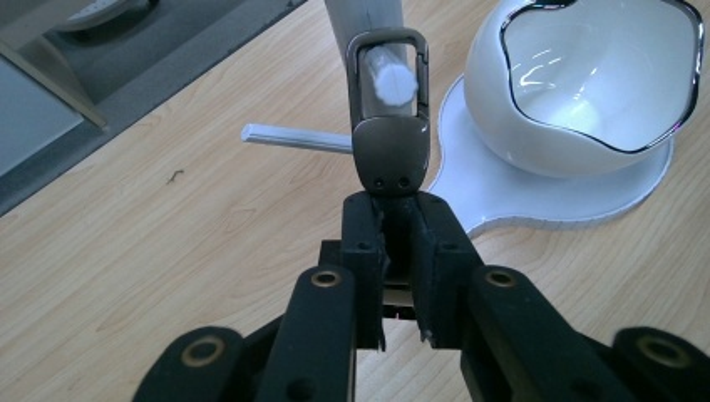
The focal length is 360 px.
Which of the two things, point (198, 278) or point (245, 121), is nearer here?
point (198, 278)

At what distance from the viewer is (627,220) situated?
9.94 inches

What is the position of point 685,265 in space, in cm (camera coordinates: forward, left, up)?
(23.4, -21.4, -4.2)

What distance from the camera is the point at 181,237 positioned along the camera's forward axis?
314mm

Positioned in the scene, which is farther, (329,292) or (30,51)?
(30,51)

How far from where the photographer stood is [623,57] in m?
0.24

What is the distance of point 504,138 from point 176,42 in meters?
1.61

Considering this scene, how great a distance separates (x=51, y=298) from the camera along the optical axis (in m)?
0.31

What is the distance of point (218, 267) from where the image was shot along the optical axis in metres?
0.29

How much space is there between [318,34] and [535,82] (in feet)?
0.76

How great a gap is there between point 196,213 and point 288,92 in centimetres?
14.8

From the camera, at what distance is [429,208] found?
10.0 cm

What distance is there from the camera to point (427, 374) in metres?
0.23

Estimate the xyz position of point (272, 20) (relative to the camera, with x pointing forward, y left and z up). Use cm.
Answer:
(142.1, 32.7, 70.8)

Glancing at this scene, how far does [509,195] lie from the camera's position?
0.26m

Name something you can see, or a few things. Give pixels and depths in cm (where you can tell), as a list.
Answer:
- white peg (394,81)
- dark metal clasp (389,154): 10.2 cm

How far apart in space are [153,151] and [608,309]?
1.338 feet

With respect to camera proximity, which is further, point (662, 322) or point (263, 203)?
point (263, 203)
